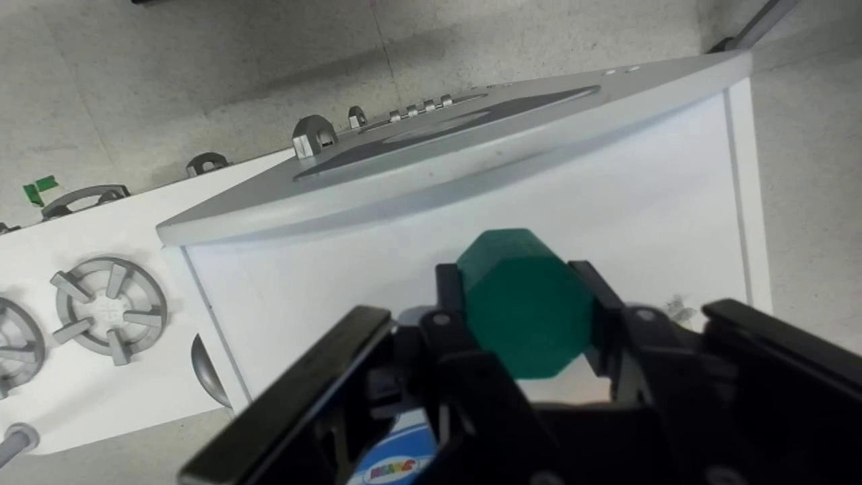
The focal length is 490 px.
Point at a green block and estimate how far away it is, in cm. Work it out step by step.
Pixel: (528, 306)
Edges: (468, 247), (578, 356)
Apparent size = sqrt((578 - 468)**2 + (356 - 247)**2) = 155 px
Actual size ~ 4.9 cm
Depth = focal length * actual size / apparent size = 490 * 4.9 / 155 = 15.5 cm
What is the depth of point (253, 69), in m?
0.976
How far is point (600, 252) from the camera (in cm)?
22.3
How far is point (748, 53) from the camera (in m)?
0.195
